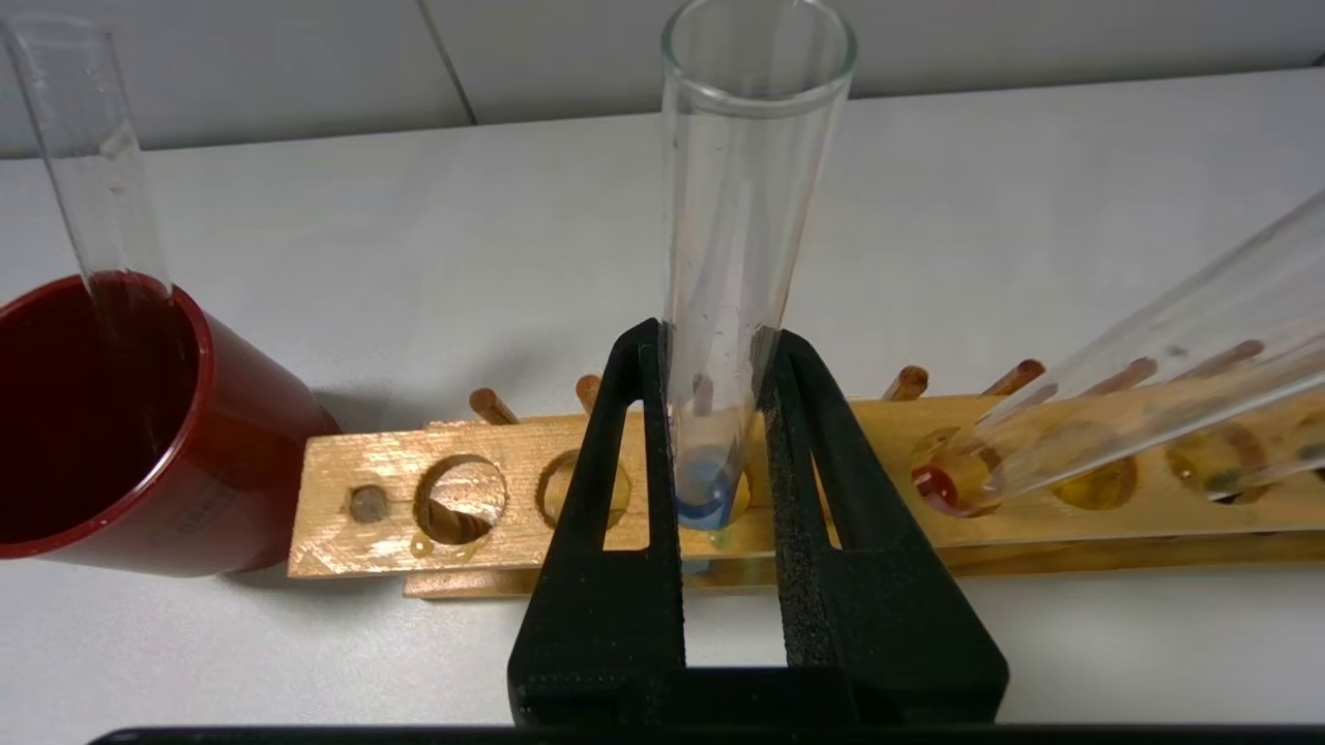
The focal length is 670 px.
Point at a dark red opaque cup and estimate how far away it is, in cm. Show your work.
Position in the image: (181, 513)
Endpoints: (148, 572), (177, 289)
Span in the image = √((177 - 148)² + (572 - 289)²) = 284 px
True span ≈ 8.4 cm
Distance from the camera = focal length · true span / span in the image = 670 · 8.4 / 284 = 19.8 cm
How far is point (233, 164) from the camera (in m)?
0.335
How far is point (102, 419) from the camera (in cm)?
22.3
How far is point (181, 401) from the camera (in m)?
0.241
